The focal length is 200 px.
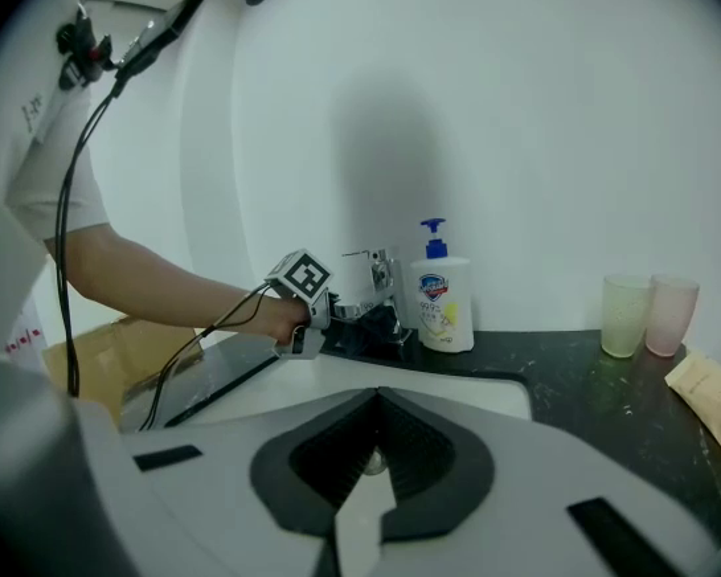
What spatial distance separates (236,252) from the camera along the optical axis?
641mm

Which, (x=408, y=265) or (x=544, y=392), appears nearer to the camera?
(x=544, y=392)

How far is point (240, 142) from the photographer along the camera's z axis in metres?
0.573

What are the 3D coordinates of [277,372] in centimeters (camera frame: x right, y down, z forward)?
(-16.3, 16.2, 35.7)

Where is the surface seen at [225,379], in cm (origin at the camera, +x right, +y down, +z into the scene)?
(-26.7, 17.5, 33.3)

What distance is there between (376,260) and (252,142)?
2.058 feet

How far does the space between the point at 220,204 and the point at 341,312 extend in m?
0.638

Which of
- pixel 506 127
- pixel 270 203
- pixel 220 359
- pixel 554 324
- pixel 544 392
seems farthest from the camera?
pixel 270 203

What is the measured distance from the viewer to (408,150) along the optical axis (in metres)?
0.331

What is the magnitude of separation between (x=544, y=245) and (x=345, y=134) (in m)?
0.454

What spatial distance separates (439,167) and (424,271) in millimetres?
205

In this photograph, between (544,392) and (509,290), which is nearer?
(544,392)

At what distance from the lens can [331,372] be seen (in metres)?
0.330

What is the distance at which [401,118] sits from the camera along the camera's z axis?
0.317 m

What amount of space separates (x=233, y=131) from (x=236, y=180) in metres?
0.207

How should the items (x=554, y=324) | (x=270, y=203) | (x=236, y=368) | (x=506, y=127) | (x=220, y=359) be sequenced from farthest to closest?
(x=270, y=203)
(x=220, y=359)
(x=236, y=368)
(x=554, y=324)
(x=506, y=127)

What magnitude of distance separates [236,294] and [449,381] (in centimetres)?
31.9

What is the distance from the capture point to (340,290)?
501 mm

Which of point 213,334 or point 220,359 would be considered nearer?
point 220,359

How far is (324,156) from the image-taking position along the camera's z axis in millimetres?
423

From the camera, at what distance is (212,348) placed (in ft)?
1.641

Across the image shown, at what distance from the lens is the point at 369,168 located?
0.379 metres

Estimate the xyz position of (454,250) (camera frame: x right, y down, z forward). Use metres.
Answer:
(0.172, -0.070, 0.340)
